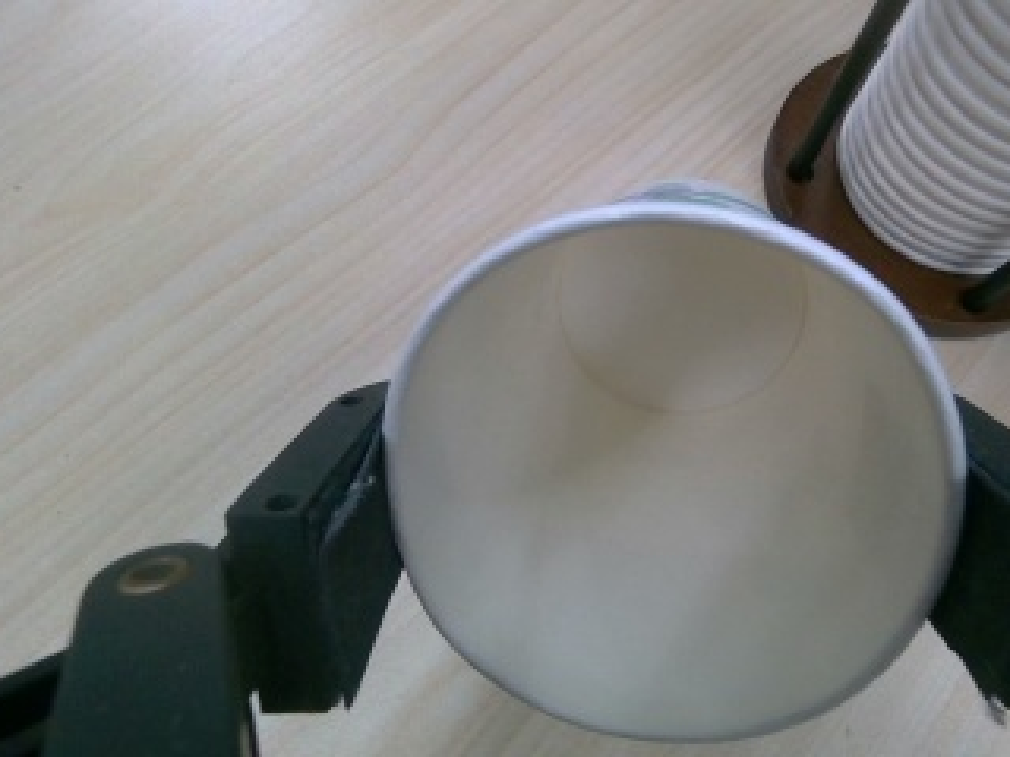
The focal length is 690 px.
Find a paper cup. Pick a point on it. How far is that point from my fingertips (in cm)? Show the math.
Where the fingertips would meet: at (633, 424), depth ≈ 11.4 cm
Paper cup: at (673, 443), depth ≈ 12.8 cm
Ahead = object depth - fingertip depth = 12.8 - 11.4 = 1.4 cm
Right of the fingertips ≈ 0.9 cm
Down from the fingertips ≈ 0.4 cm
Straight-line distance = √(ahead² + right² + down²) = √(1.4² + 0.9² + 0.4²) = 1.7 cm
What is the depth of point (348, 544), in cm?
7.2
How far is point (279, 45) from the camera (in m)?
0.227
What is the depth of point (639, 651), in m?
0.089
